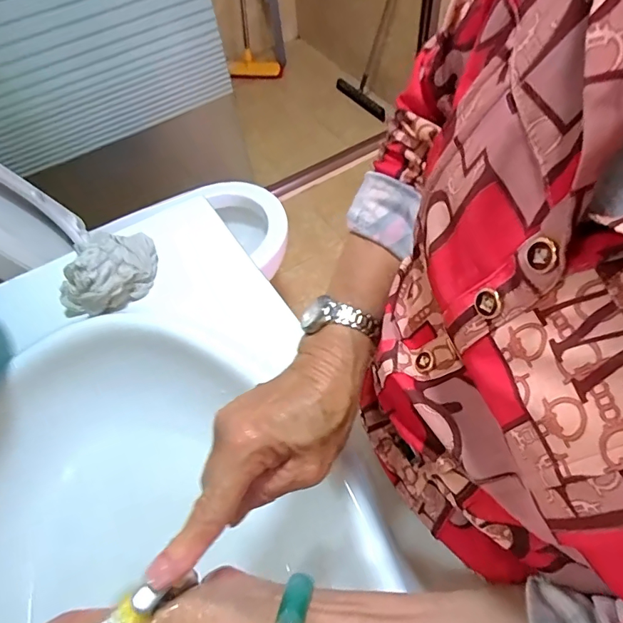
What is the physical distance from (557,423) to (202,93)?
4.552 feet

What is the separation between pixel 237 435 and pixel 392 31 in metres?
1.739

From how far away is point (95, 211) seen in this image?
2.180 m

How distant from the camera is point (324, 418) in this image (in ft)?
0.837

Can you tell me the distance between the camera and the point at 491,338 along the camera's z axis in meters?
0.185

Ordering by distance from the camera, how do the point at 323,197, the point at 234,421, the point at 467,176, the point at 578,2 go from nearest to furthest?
the point at 578,2 → the point at 467,176 → the point at 234,421 → the point at 323,197

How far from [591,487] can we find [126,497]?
43.8 centimetres

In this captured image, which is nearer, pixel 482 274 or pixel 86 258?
pixel 482 274

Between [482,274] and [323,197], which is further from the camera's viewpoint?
[323,197]

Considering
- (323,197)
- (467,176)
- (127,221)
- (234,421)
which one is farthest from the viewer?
(323,197)

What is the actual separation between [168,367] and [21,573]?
0.217 meters

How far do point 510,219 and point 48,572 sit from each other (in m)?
0.477

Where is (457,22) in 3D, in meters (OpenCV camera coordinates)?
(0.085, -0.169, 0.263)

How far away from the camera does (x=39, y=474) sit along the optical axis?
437 millimetres

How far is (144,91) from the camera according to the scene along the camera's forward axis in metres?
1.200

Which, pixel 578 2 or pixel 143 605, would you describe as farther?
pixel 143 605

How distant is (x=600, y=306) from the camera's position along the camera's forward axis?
0.145 metres

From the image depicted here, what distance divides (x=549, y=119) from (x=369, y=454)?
11.50 inches

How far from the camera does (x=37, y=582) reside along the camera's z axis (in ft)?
1.311

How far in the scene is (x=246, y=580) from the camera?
0.837ft

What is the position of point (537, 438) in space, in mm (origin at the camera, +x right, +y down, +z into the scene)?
(85, 48, 168)

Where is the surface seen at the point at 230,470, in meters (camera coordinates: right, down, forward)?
(-0.043, 0.084, 0.238)

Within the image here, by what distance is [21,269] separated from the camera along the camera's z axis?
694 mm
